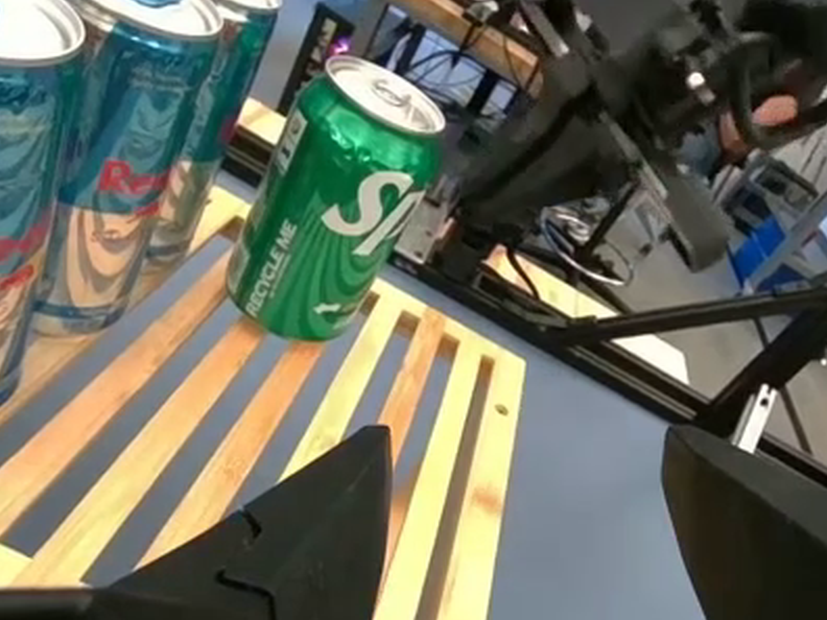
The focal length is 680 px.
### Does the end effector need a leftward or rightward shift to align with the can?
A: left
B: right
A

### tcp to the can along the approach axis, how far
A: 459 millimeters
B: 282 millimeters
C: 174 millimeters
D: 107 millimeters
C

